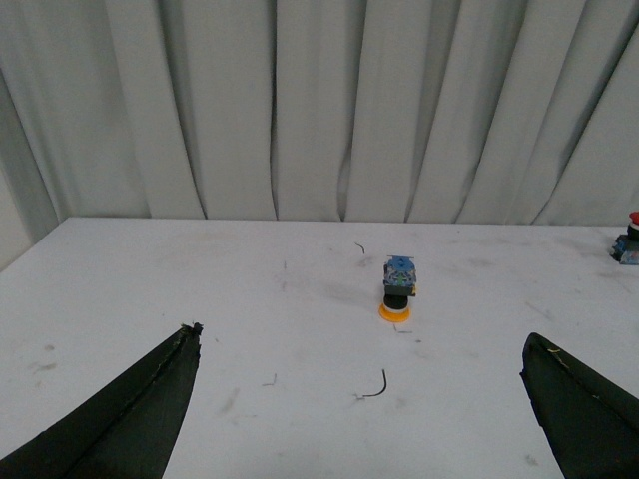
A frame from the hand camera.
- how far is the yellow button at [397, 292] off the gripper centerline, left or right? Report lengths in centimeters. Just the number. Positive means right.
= +8
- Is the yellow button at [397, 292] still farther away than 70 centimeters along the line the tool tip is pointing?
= no
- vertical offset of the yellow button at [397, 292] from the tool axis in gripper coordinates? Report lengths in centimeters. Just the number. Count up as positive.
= -21
